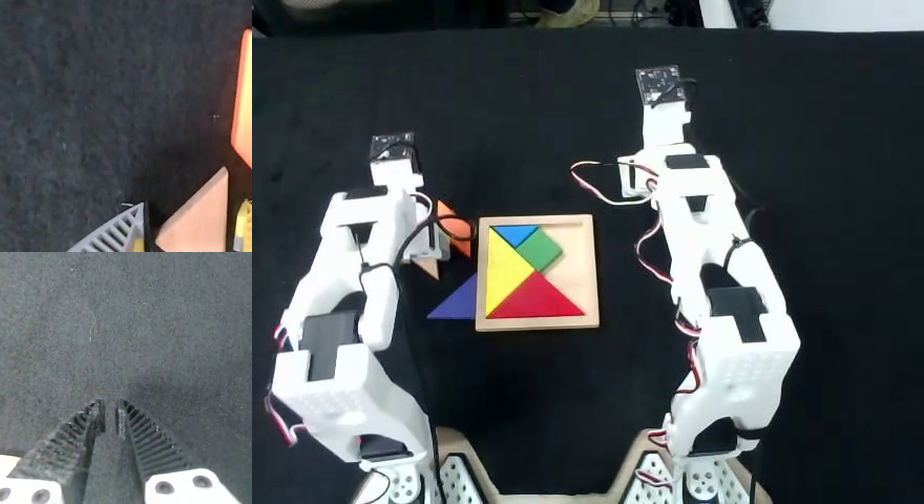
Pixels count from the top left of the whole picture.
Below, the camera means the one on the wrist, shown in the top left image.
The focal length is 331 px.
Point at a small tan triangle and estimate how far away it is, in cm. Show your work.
Location: (197, 233)
Edges: (160, 229), (225, 232)
Span in pixels = sqrt((225 - 160)**2 + (232 - 229)**2) = 65 px
True span ~ 2.3 cm
Distance from the camera = focal length * true span / span in pixels = 331 * 2.3 / 65 = 11.7 cm
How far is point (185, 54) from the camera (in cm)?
10.1
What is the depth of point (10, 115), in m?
0.107
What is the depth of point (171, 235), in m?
0.114
